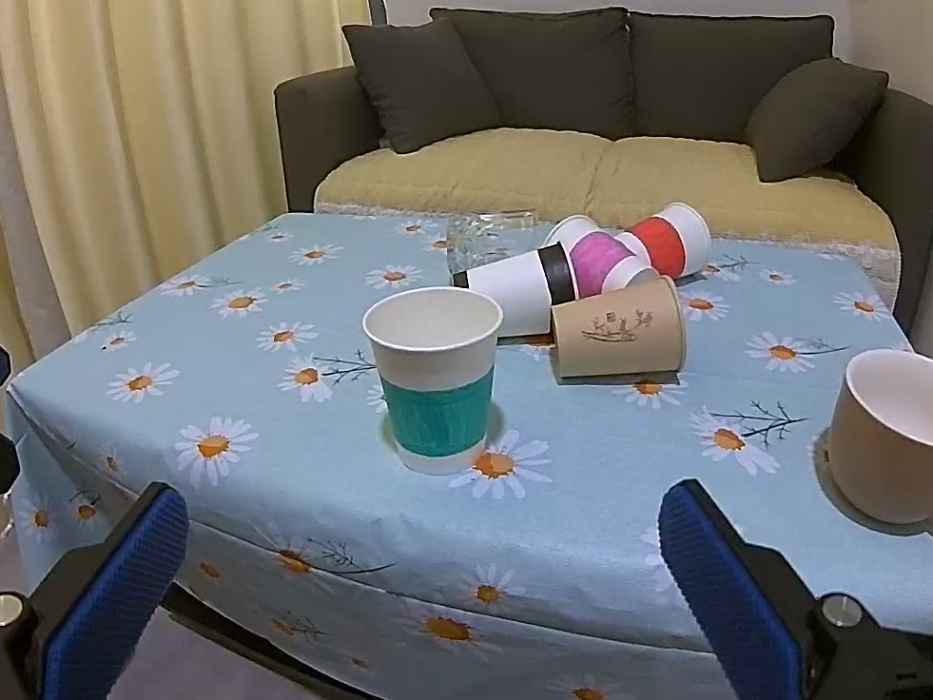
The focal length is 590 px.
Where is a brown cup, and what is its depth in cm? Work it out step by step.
Pixel: (629, 329)
Endpoints: (616, 290), (620, 374)
Size in pixels = √((620 - 616)² + (374 - 290)²) = 84 px
True size ≈ 5.8 cm
Distance = focal length × true size / size in pixels = 590 × 5.8 / 84 = 40.7 cm
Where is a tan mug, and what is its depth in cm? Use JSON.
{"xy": [888, 467], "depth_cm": 22.1}
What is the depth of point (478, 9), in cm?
155.4
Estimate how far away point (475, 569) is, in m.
0.288
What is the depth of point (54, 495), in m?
0.494
